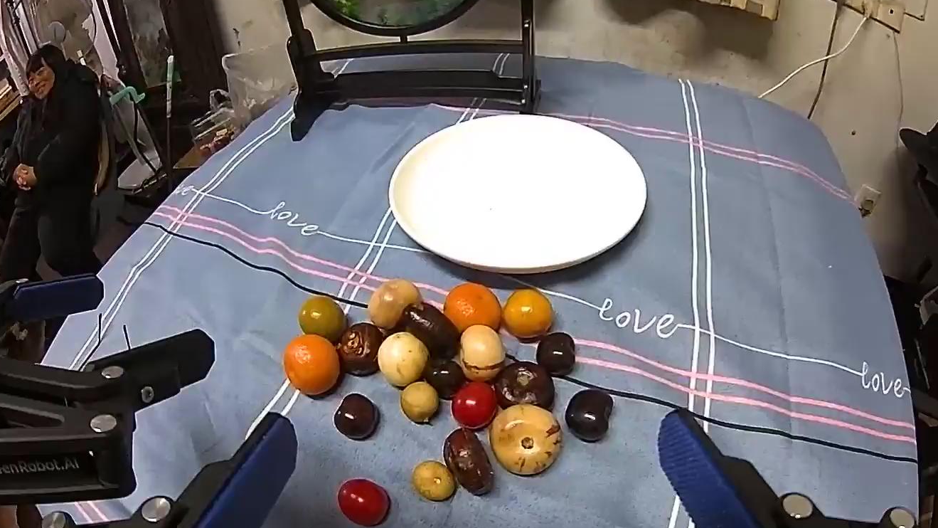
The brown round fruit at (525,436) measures 45 mm across.
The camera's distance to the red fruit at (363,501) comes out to 245 mm.
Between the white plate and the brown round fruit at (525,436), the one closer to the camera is the brown round fruit.
